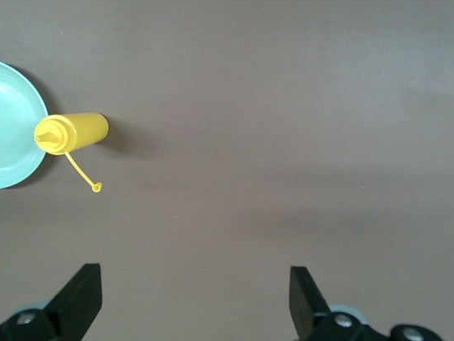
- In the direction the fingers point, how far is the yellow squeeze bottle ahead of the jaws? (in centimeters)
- The yellow squeeze bottle: 21.1 cm.
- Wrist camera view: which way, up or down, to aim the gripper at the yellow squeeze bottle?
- Up, in its own frame.
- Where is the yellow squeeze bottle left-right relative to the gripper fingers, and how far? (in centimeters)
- I'd say 16.9 cm to the left.
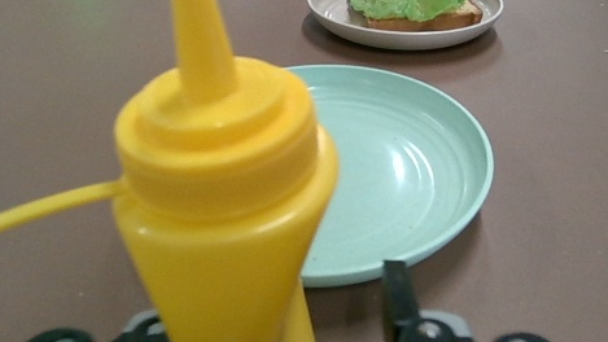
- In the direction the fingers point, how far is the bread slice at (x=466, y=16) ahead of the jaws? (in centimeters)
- The bread slice at (x=466, y=16): 33.5 cm.
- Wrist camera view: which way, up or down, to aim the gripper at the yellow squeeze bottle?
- Up, in its own frame.
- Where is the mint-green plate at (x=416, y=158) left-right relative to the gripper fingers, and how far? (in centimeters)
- I'd say 5.7 cm to the right.
